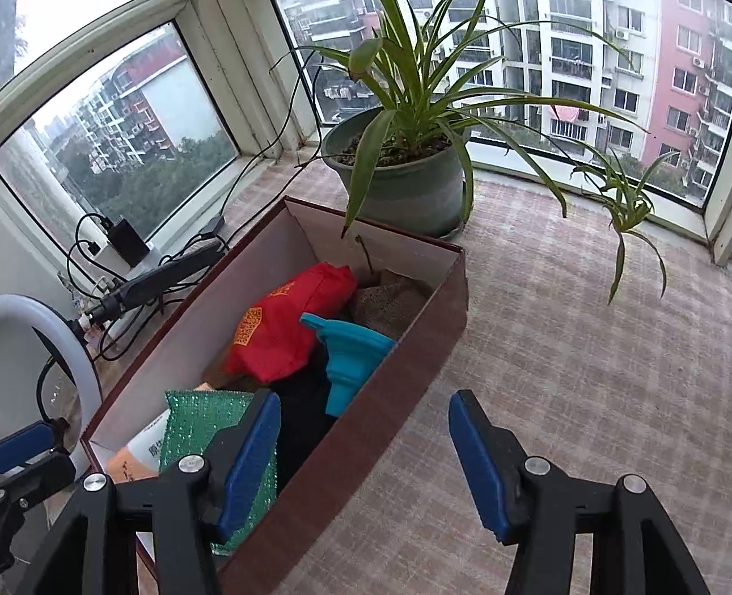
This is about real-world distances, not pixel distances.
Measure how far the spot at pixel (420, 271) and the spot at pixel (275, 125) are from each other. 43.8cm.
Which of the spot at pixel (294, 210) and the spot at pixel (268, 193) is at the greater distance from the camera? The spot at pixel (268, 193).
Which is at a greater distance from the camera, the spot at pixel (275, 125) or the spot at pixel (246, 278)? The spot at pixel (275, 125).
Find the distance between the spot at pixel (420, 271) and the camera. 27.3cm.
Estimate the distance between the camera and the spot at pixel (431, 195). 31.8cm.
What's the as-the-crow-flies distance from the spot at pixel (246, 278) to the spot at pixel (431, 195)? 19.1cm.
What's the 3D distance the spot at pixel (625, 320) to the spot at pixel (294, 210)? 33.3cm.
